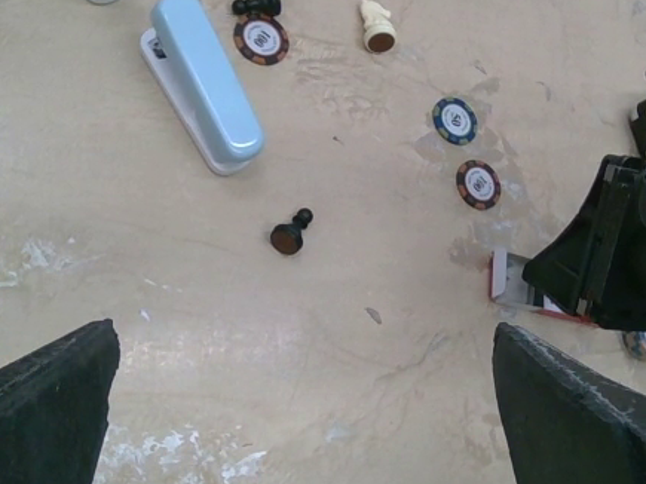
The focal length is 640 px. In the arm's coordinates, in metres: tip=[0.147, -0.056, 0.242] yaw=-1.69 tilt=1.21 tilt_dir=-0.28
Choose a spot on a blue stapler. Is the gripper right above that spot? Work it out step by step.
Blue stapler: at (202, 103)
Where the gripper would land: (151, 401)
Offset right in the picture: about 0.005 m
Offset up in the picture: about 0.166 m
Picture right, in the arm's axes = (cos(yaw), sin(yaw)) = (cos(-1.69), sin(-1.69)) = (-0.119, -0.993)
Picture up, in the arm's axes = (-sin(yaw), cos(yaw)) = (0.993, -0.119)
Move = offset right * picture right + offset up * picture up = 0.005 * (-0.119, -0.993) + 0.166 * (0.993, -0.119) = (0.164, -0.025) m
Target = tip + move = (0.147, -0.056) + (0.164, -0.025) = (0.311, -0.081) m
Length of the move = sqrt(0.164^2 + (-0.025)^2) = 0.166 m
Lined up (within 0.02 m)? 0.166 >= 0.02, so no
